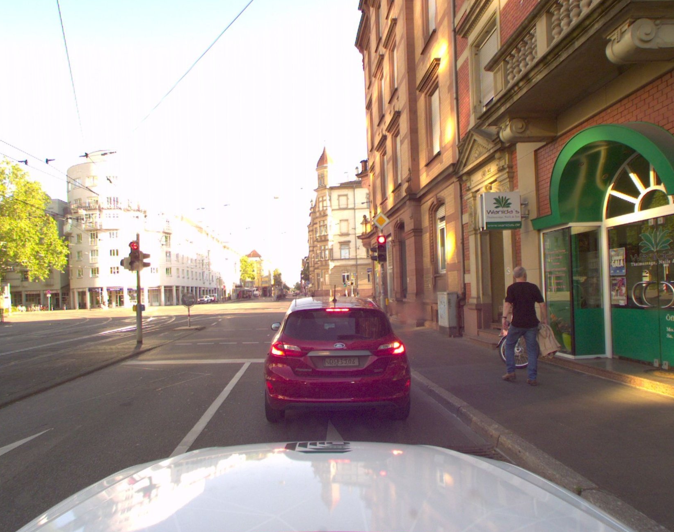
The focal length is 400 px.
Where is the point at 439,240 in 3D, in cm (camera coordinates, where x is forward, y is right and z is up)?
(1392, 344, 82)

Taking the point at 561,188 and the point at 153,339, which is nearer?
the point at 561,188

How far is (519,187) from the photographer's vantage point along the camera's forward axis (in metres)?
8.24

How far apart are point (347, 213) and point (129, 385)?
58.2 meters

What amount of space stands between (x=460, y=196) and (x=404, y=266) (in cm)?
649

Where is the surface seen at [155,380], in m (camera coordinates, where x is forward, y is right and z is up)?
(6.68, -3.21, -2.00)

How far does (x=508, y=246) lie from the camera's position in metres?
8.87

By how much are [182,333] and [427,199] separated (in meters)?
10.2

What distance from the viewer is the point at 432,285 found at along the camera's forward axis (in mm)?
13894

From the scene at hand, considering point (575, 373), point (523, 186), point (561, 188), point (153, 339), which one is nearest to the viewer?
point (575, 373)

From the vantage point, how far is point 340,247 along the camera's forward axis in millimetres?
63306

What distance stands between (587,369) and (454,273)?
573 centimetres

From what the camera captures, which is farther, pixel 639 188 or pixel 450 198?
pixel 450 198

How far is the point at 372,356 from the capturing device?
4.30m

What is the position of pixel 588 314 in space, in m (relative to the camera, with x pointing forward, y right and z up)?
(6.91, 4.17, -0.82)

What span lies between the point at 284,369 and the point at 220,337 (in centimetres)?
974

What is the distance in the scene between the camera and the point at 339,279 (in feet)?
207

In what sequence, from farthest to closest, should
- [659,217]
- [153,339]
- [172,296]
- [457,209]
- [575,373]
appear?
[172,296] > [153,339] > [457,209] > [575,373] > [659,217]

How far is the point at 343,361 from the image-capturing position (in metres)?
4.26

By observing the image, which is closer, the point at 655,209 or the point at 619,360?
the point at 655,209

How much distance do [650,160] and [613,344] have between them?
313 centimetres

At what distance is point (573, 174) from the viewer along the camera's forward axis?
6.72m

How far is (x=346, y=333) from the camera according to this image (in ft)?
13.9
